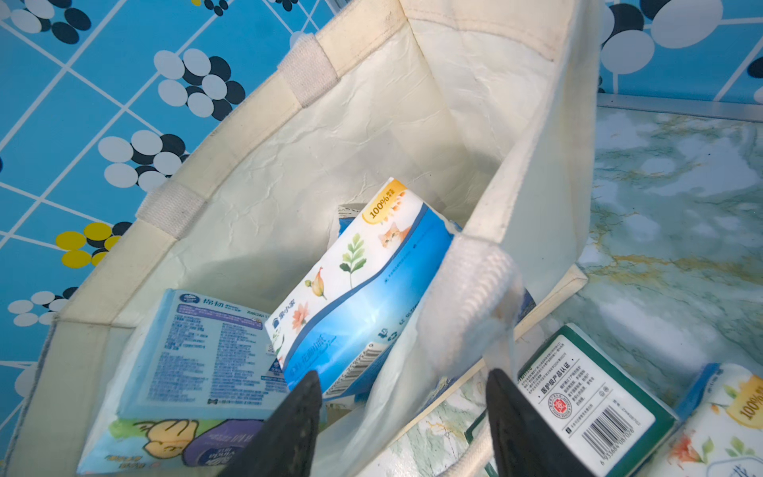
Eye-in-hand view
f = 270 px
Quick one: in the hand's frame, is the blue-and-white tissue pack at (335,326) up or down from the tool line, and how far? Down by 0.032 m
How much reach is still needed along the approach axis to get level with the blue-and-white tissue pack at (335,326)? Approximately 0.058 m
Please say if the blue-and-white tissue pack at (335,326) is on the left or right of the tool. Left
